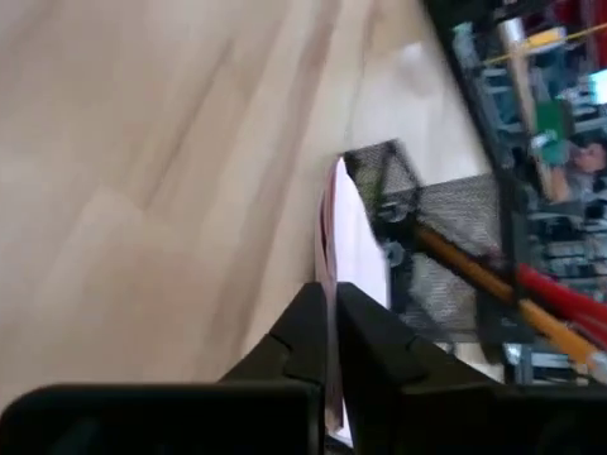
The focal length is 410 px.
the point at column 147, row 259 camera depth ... 15.7 centimetres
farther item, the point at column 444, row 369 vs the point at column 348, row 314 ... The point at column 348, row 314
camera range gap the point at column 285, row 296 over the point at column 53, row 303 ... 10.4 centimetres
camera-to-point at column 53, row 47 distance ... 13.3 centimetres
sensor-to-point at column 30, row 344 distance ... 12.0 centimetres
